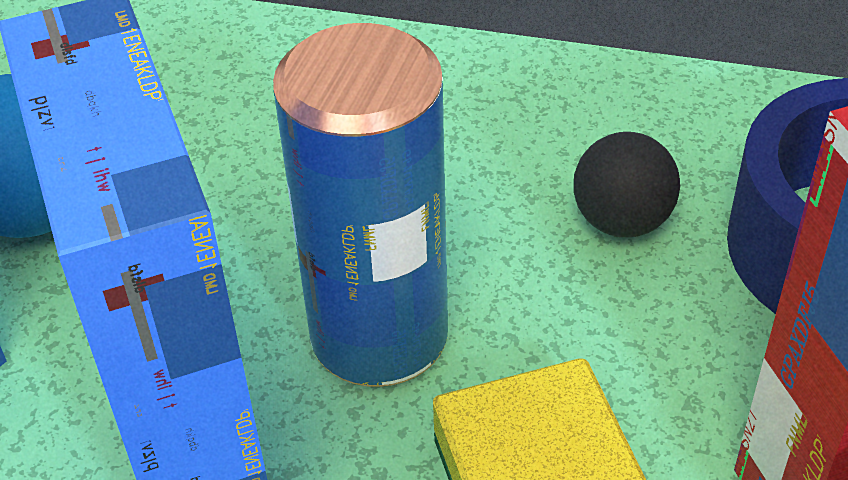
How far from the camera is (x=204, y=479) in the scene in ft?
1.231

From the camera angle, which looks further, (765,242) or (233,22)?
(233,22)

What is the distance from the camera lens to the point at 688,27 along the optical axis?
1679 mm

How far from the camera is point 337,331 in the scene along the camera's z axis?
18.06 inches

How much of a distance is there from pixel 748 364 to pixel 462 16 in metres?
1.273

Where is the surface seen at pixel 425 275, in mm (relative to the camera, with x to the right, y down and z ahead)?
(1, 12, 445)

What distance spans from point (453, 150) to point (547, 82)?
0.208 ft

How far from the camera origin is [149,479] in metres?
0.366

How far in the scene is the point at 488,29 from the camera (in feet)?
5.538

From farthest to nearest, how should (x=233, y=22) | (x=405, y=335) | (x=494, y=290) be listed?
(x=233, y=22)
(x=494, y=290)
(x=405, y=335)

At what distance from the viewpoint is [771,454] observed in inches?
16.52

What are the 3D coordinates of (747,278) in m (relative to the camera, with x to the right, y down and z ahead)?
(0.127, 0.015, 0.508)

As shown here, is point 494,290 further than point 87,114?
Yes

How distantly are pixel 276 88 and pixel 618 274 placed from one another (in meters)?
0.181

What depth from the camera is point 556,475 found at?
16.65 inches

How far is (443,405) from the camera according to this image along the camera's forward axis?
0.443 metres

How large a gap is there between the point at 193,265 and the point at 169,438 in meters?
0.066
